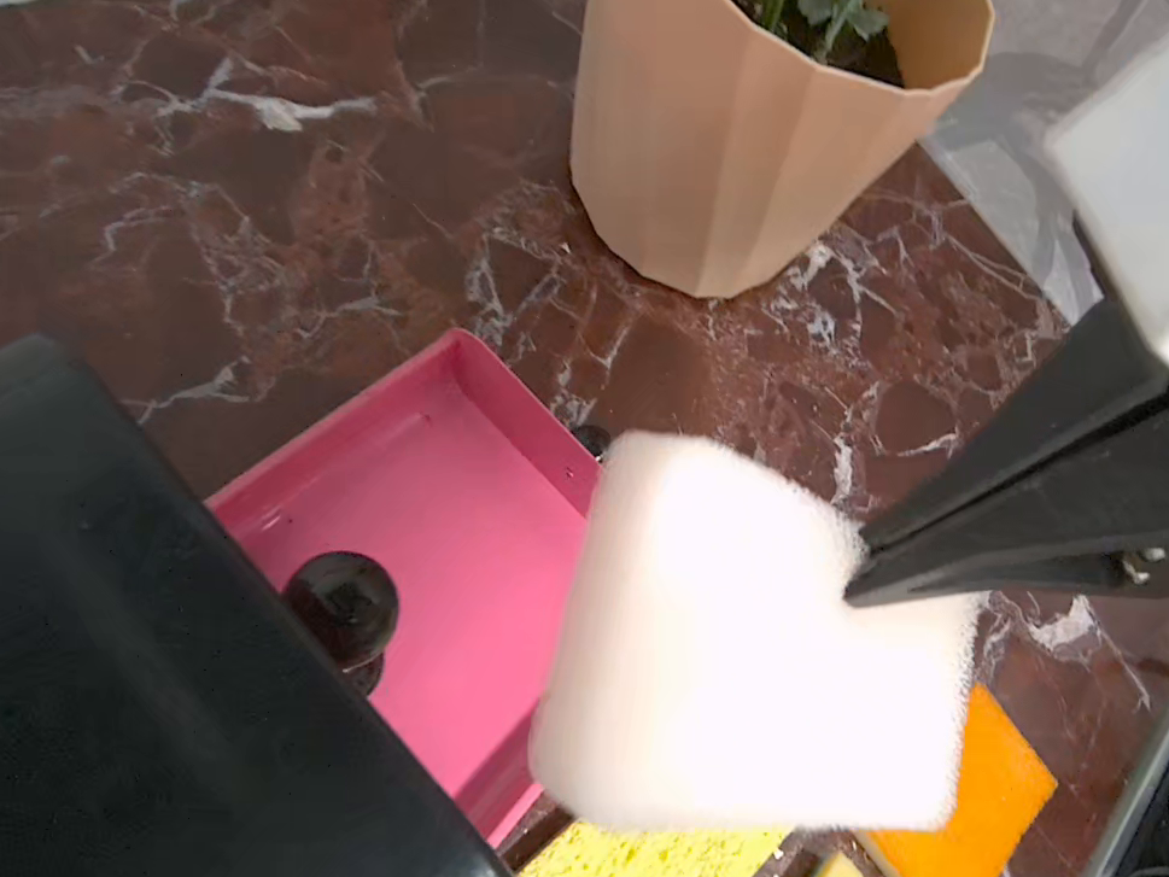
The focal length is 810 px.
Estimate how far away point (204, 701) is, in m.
0.176
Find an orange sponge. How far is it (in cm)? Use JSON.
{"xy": [948, 863], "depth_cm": 42.4}
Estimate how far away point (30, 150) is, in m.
0.387
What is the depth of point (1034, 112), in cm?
67.2
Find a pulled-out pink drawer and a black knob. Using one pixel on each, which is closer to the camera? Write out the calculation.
Pulled-out pink drawer: pixel (442, 475), depth ≈ 40.1 cm
Black knob: pixel (345, 591), depth ≈ 21.9 cm
Depths: 21.9 < 40.1
Closer: black knob
